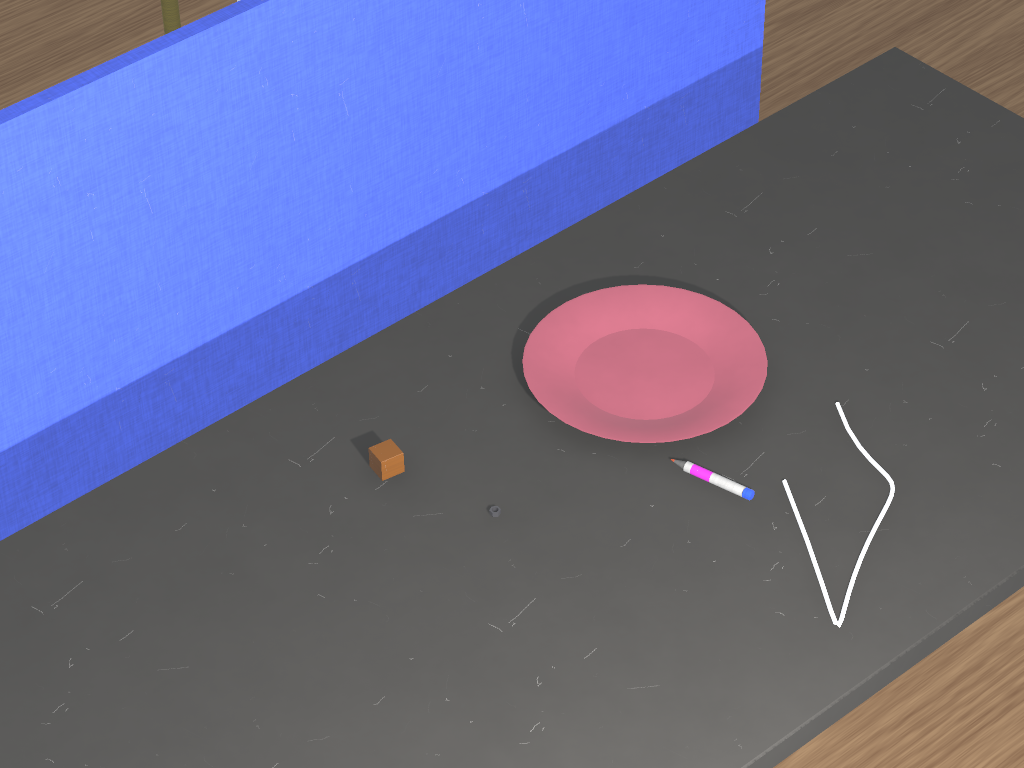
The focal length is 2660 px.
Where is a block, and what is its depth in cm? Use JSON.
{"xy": [386, 459], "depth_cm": 252.5}
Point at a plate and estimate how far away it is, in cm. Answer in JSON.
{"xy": [645, 363], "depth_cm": 265.8}
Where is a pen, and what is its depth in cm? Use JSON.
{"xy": [715, 479], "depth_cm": 252.1}
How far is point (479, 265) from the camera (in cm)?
312.7
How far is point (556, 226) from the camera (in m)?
3.190
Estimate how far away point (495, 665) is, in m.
2.355
